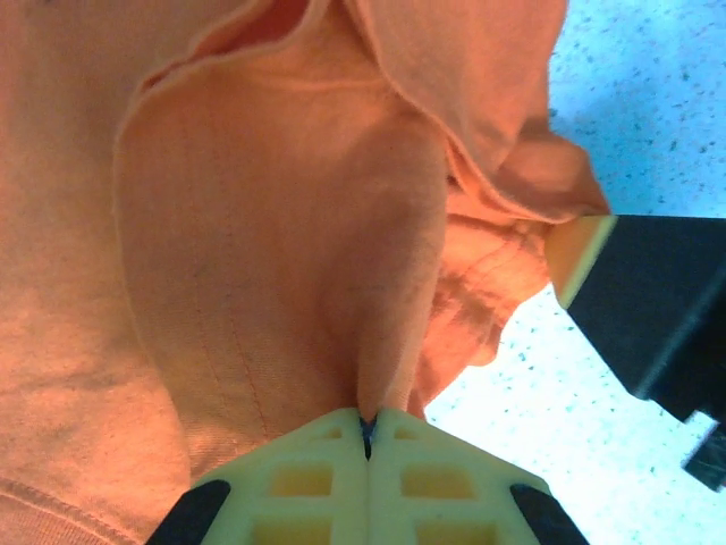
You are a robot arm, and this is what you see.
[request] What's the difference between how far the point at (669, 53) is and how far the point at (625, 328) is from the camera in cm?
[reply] 6.7 centimeters
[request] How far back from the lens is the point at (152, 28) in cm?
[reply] 12.7 centimeters
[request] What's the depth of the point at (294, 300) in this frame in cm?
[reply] 14.1 centimeters
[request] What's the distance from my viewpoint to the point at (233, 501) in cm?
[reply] 5.8 centimeters
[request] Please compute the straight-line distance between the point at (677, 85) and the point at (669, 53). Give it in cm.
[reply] 1.5 centimeters
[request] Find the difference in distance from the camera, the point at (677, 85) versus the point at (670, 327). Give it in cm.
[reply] 8.0 centimeters
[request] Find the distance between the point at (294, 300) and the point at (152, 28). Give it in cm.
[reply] 9.0 centimeters
